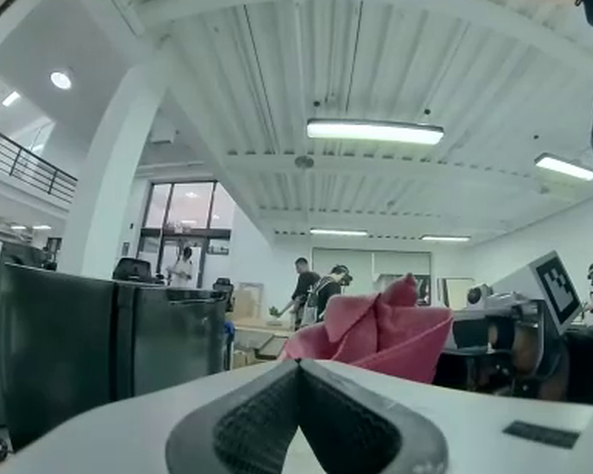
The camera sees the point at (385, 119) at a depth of 217 cm.
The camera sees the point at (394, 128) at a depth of 182 cm.
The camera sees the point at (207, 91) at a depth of 195 cm.
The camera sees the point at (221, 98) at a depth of 204 cm.
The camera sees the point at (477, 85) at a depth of 153 cm.
